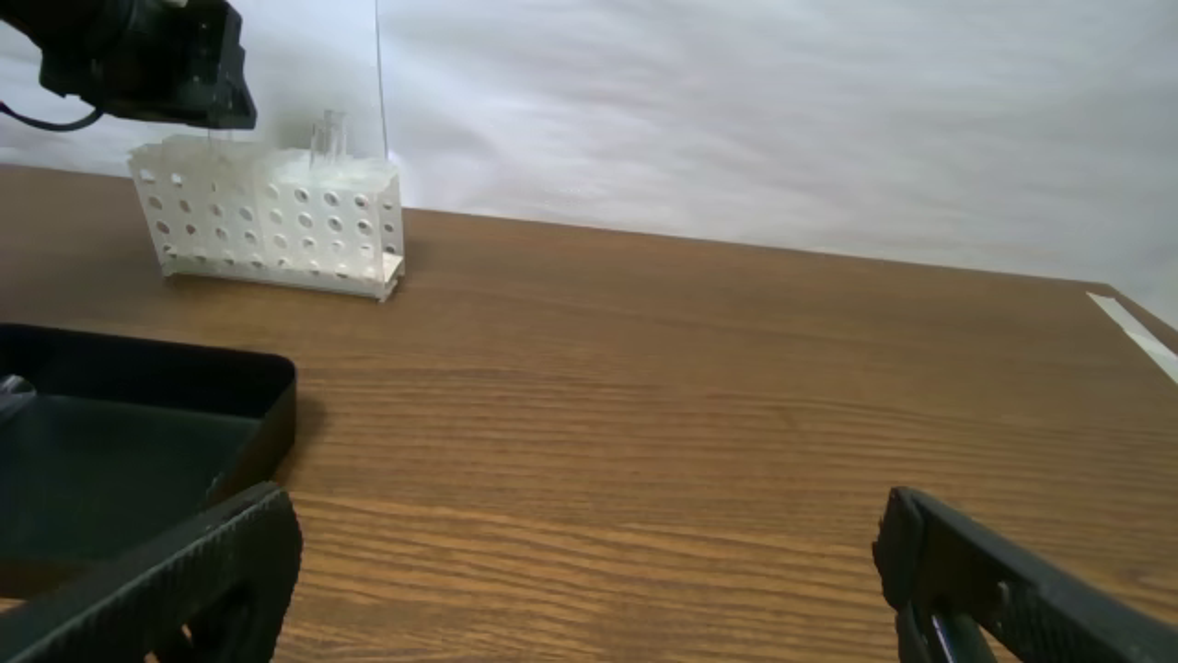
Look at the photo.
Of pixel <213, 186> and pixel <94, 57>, pixel <94, 57> is higher.
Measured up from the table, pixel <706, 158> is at 8.6 centimeters.
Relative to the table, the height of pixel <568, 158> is 7.1 centimeters.
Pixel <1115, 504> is 0.0 centimeters above the table.
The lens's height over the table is 25.2 centimeters.
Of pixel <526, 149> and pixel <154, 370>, pixel <154, 370> is lower.
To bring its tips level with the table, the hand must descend 17.3 centimeters.
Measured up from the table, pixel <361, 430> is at 0.0 centimeters.
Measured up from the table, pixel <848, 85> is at 17.0 centimeters.
